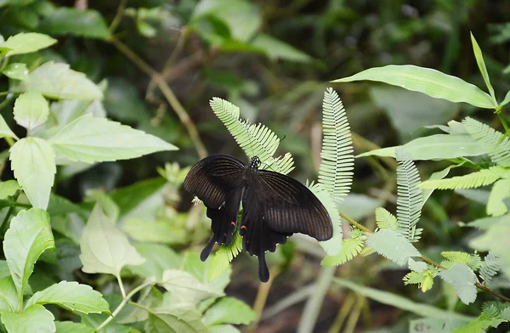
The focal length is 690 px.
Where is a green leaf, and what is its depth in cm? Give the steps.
Position in the image: (426, 83)
Opposite edges: (336, 80), (494, 102)
Size in the image = √((494 − 336)² + (102 − 80)²) = 160 px
Real size ≈ 11.9 cm
Distance = focal length × real size / size in the image = 690 × 11.9 / 160 = 51.3 cm
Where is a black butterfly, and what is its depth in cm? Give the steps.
Position in the image: (259, 206)
Opposite edges: (186, 178), (331, 236)
Size in the image = √((331 − 186)² + (236 − 178)²) = 156 px
Real size ≈ 10.8 cm
Distance = focal length × real size / size in the image = 690 × 10.8 / 156 = 47.8 cm
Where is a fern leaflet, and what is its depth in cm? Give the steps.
Position in the image: (336, 148)
Opposite edges: (331, 88), (338, 200)
Size in the image = √((338 − 331)² + (200 − 88)²) = 112 px
Real size ≈ 8.0 cm
Distance = focal length × real size / size in the image = 690 × 8.0 / 112 = 49.3 cm
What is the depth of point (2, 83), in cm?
75.3
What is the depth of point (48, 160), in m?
0.524
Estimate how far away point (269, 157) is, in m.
0.497
